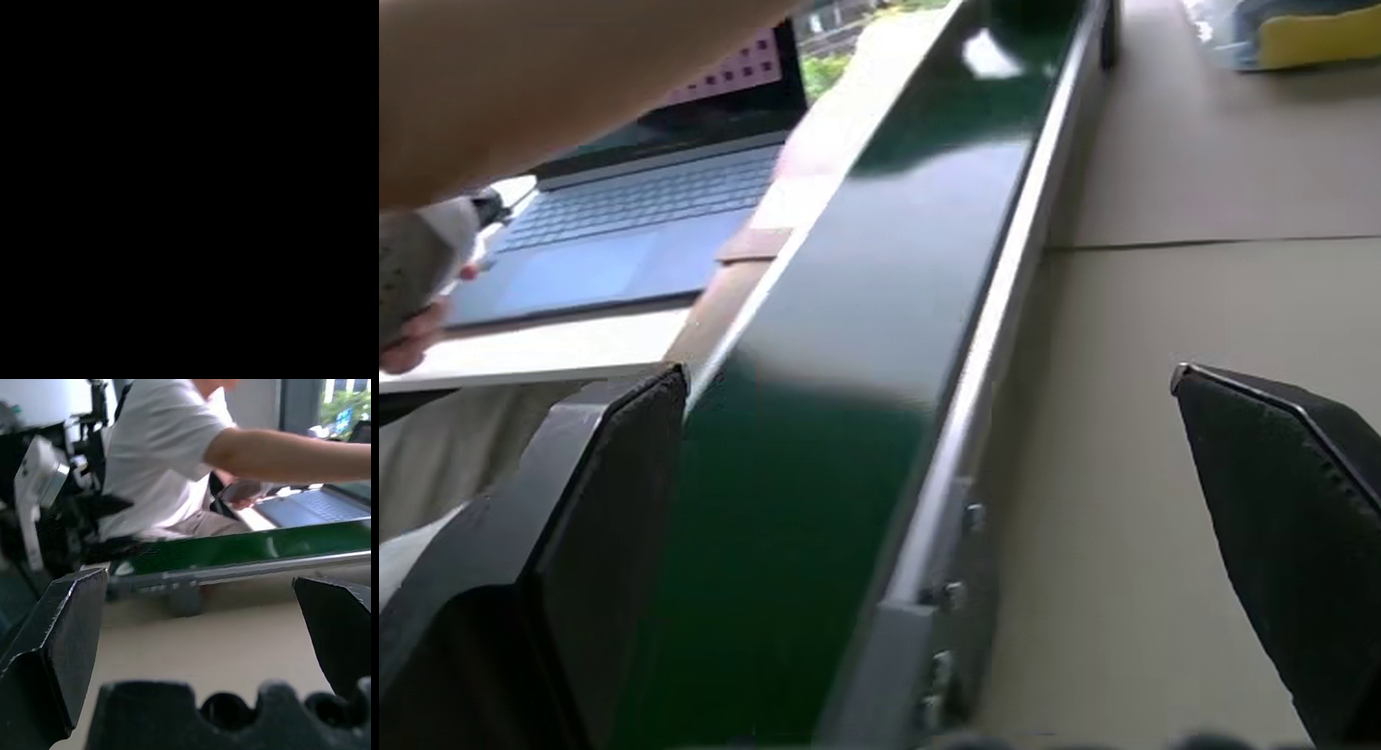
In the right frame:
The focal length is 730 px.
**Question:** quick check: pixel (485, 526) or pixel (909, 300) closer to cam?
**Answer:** Looks like pixel (485, 526).

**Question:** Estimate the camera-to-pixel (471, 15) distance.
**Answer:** Close to 277 mm.

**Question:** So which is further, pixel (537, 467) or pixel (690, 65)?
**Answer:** That's pixel (690, 65).

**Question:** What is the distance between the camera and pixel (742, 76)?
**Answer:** It's roughly 660 mm from the lens.

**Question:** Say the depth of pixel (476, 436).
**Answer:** Pixel (476, 436) sits about 696 mm away.

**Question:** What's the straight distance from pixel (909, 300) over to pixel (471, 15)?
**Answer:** Best guess: 212 mm.

